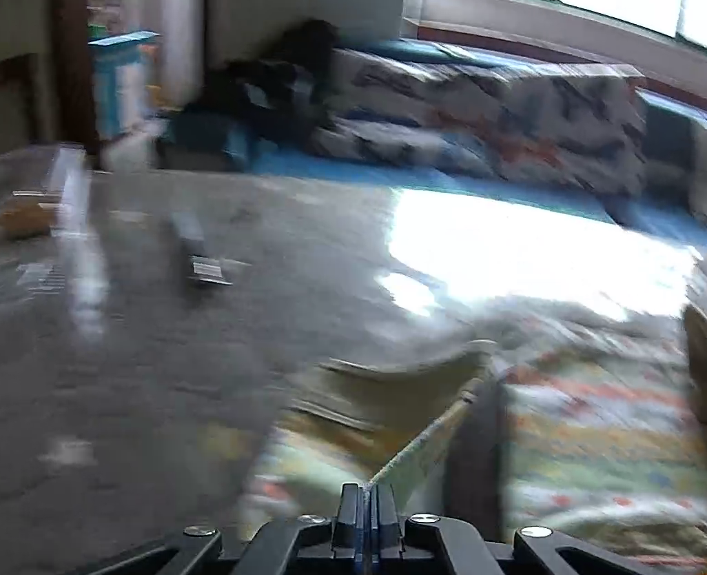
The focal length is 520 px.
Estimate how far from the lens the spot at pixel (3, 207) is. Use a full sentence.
By my estimate, the spot at pixel (3, 207) is 0.27 metres from the camera.
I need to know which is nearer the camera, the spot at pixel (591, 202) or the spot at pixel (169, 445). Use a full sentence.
Between the spot at pixel (169, 445) and the spot at pixel (591, 202), the nearer to the camera turns out to be the spot at pixel (169, 445).
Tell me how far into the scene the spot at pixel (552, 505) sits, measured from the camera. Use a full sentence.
From the lens, the spot at pixel (552, 505) is about 0.19 metres away.
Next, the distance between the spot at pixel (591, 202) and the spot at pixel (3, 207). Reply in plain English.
Straight-line distance, the spot at pixel (591, 202) to the spot at pixel (3, 207): 1.60 metres.
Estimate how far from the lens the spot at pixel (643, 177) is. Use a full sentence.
The picture puts the spot at pixel (643, 177) at a depth of 1.64 metres.
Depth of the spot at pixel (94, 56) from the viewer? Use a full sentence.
The spot at pixel (94, 56) has a depth from the camera of 2.17 metres.
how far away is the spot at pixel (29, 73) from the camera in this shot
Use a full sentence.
By my estimate, the spot at pixel (29, 73) is 1.96 metres from the camera.
